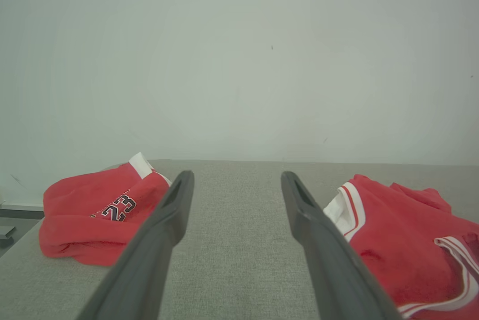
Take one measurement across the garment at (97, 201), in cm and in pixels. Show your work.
True size ≈ 16.8 cm
Endpoints: (57, 257), (127, 162)
Apparent size = √((127 - 57)² + (257 - 162)²) = 118 px
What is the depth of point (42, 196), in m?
0.750
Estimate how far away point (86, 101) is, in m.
0.609
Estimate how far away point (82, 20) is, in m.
0.524
